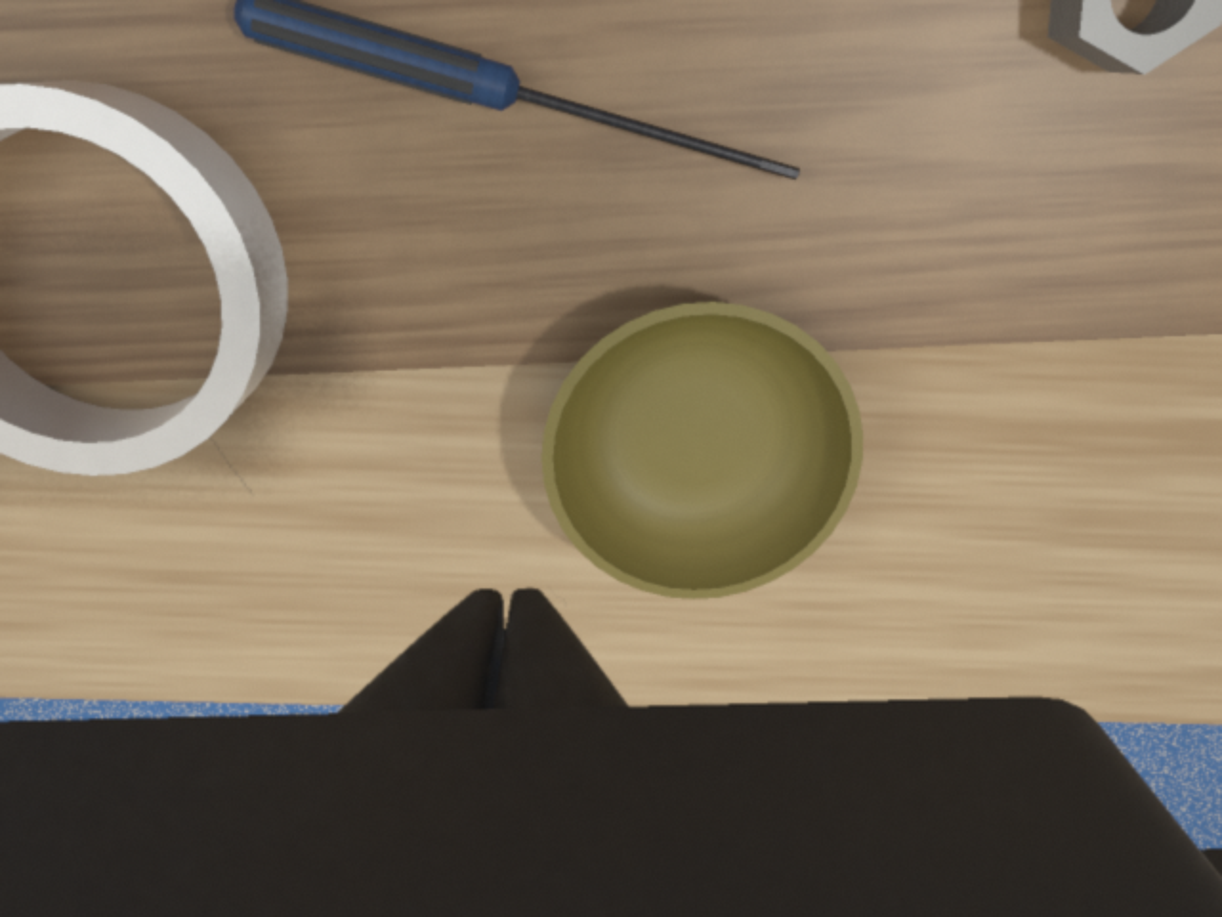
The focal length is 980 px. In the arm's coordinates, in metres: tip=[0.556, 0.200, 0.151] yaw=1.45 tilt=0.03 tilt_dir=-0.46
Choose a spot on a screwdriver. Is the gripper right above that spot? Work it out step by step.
Screwdriver: pixel (438, 69)
Where the gripper would land: (547, 319)
Gap right in the picture ≈ -0.023 m
Gap up in the picture ≈ 0.063 m
Picture right, in the arm's axes = (cos(yaw), sin(yaw)) = (cos(1.45), sin(1.45)) = (0.121, 0.993)
Picture up, in the arm's axes = (-sin(yaw), cos(yaw)) = (-0.993, 0.121)
Move = gap right × picture right + gap up × picture up = -0.023 × (0.121, 0.993) + 0.063 × (-0.993, 0.121) = (-0.065, -0.015) m
Goal = tip + move = (0.556, 0.200) + (-0.065, -0.015) = (0.491, 0.185) m
Distance to move = √((-0.065)² + (-0.015)²) = 0.067 m
Lined up (within 0.02 m)? 0.067 ≥ 0.02, so no
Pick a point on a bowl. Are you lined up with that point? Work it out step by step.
Bowl: pixel (701, 449)
Where the gripper would land: (547, 319)
Gap right in the picture ≈ 0.043 m
Gap up in the picture ≈ -0.037 m
Picture right, in the arm's axes = (cos(yaw), sin(yaw)) = (cos(1.45), sin(1.45)) = (0.121, 0.993)
Picture up, in the arm's axes = (-sin(yaw), cos(yaw)) = (-0.993, 0.121)
Move = gap right × picture right + gap up × picture up = 0.043 × (0.121, 0.993) + (-0.037) × (-0.993, 0.121) = (0.042, 0.038) m
Goal = tip + move = (0.556, 0.200) + (0.042, 0.038) = (0.598, 0.238) m
Distance to move = √(0.042² + 0.038²) = 0.057 m
Lined up (within 0.02 m)? 0.057 ≥ 0.02, so no
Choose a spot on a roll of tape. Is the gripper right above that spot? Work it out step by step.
Roll of tape: pixel (235, 256)
Where the gripper would land: (547, 319)
Gap right in the picture ≈ -0.071 m
Gap up in the picture ≈ 0.023 m
Picture right, in the arm's axes = (cos(yaw), sin(yaw)) = (cos(1.45), sin(1.45)) = (0.121, 0.993)
Picture up, in the arm's axes = (-sin(yaw), cos(yaw)) = (-0.993, 0.121)
Move = gap right × picture right + gap up × picture up = -0.071 × (0.121, 0.993) + 0.023 × (-0.993, 0.121) = (-0.031, -0.068) m
Goal = tip + move = (0.556, 0.200) + (-0.031, -0.068) = (0.525, 0.132) m
Distance to move = √((-0.031)² + (-0.068)²) = 0.075 m
Lined up (within 0.02 m)? 0.075 ≥ 0.02, so no
